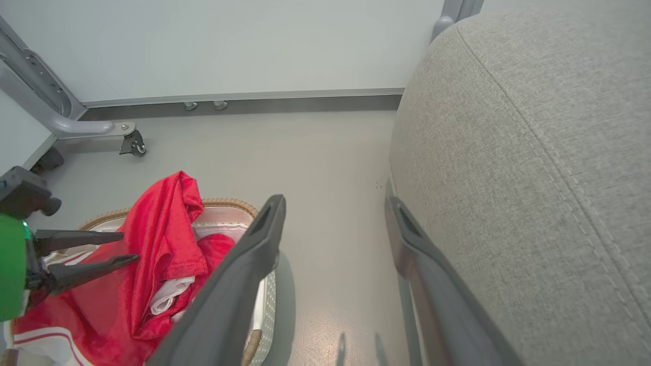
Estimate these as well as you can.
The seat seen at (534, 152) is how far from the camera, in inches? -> Estimated at 6.0 in.
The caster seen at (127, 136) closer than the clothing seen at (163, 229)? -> nope
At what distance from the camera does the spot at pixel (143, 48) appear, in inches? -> 21.6 in or so.
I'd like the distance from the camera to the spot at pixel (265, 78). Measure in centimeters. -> 60.4 cm from the camera.
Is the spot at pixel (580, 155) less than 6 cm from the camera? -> nope
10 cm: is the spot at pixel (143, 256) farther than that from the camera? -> yep
